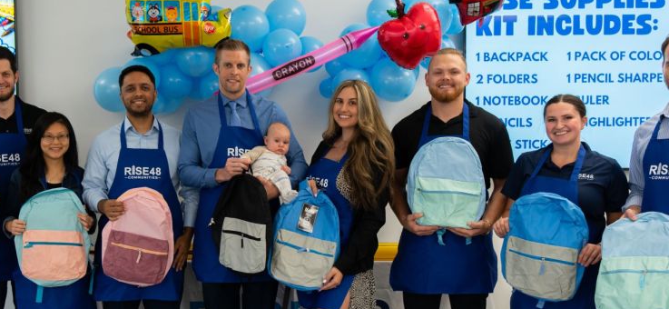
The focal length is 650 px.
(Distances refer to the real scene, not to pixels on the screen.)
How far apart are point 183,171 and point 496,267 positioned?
1500mm

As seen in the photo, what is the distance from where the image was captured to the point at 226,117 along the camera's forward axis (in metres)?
3.05

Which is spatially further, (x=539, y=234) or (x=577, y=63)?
(x=577, y=63)

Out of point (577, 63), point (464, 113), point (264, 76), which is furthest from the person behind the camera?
point (577, 63)

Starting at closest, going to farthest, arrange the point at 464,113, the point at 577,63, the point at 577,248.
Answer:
the point at 577,248 → the point at 464,113 → the point at 577,63

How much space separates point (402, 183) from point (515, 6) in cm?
172

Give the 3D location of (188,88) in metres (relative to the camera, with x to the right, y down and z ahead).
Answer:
(-0.85, -0.38, 3.70)

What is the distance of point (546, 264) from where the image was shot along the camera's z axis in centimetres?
257

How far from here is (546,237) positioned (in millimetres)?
2574

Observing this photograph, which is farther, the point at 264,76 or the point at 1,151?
the point at 264,76

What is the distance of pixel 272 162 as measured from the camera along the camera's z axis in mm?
2863

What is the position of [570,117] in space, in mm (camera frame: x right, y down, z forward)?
(922, -143, 2694)

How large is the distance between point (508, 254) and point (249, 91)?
152 centimetres

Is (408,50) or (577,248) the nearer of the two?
(577,248)

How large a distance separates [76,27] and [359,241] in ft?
8.07

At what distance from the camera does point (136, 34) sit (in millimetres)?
3535

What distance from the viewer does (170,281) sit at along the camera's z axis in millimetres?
2948

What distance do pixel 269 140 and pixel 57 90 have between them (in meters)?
1.88

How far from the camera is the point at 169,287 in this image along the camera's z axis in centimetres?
295

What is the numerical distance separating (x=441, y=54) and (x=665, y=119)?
35.5 inches

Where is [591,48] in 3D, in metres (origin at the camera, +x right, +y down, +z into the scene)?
(1.57, -0.65, 4.23)

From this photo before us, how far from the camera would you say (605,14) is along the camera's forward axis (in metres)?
4.25

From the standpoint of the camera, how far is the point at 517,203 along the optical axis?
2666mm
